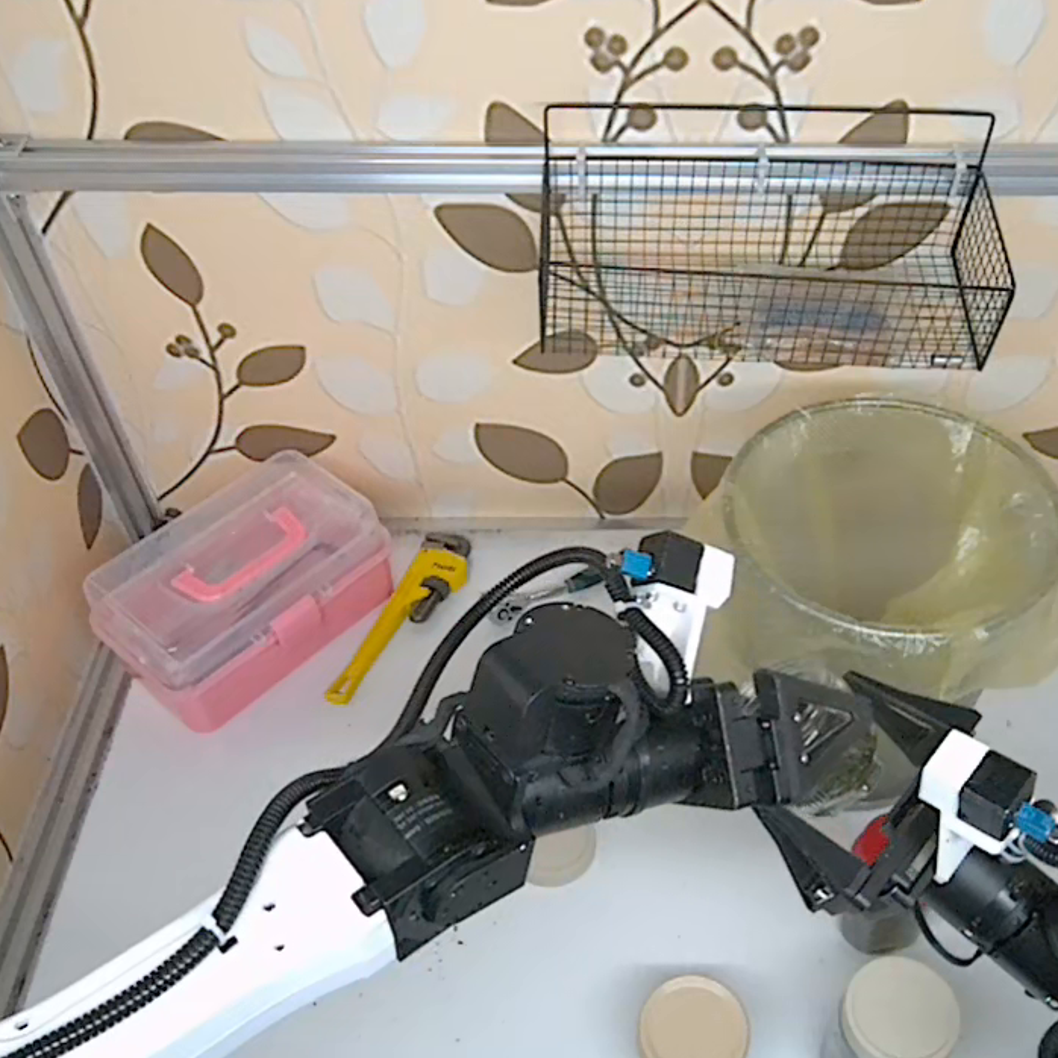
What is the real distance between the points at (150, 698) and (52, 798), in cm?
13.7
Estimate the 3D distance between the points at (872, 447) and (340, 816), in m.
0.613
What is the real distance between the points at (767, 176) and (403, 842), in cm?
67.7
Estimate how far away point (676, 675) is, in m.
0.558
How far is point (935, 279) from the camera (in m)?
0.960
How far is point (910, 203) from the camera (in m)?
0.940
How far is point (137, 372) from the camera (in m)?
1.123
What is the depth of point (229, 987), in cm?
44.6
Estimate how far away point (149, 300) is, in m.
1.050
